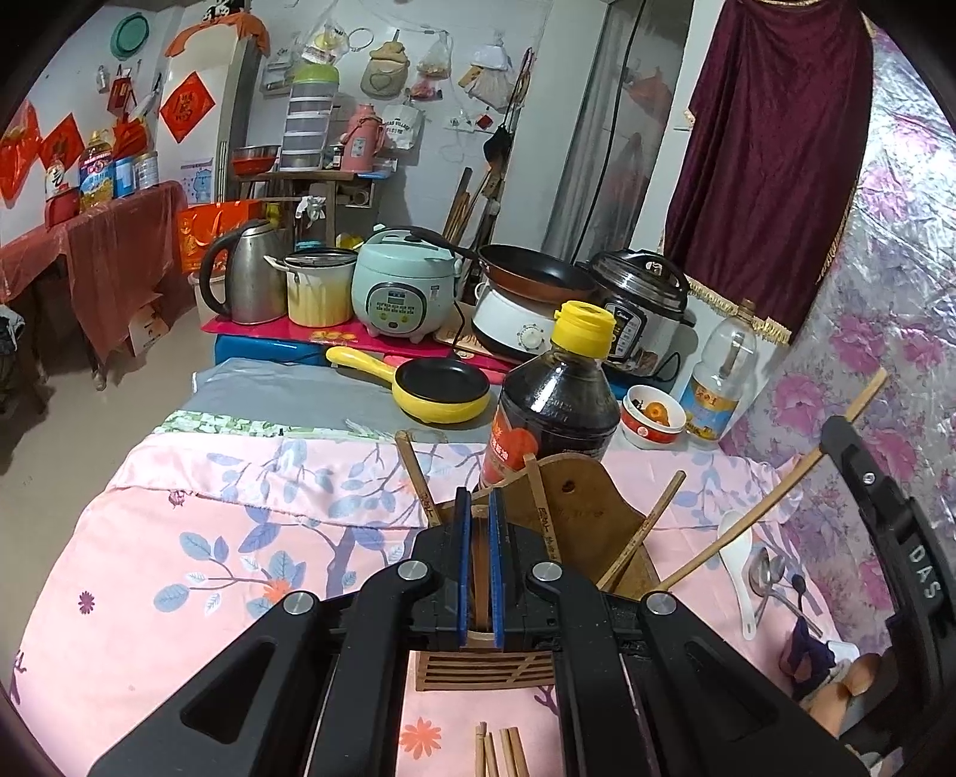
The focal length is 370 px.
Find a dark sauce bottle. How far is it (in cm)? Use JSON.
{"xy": [556, 406], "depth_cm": 19.8}
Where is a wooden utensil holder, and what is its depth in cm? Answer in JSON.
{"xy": [574, 514], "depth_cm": 20.7}
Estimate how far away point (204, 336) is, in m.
1.38
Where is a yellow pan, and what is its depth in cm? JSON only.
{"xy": [440, 388], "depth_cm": 54.8}
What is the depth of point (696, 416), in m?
0.60
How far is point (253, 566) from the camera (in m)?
0.27
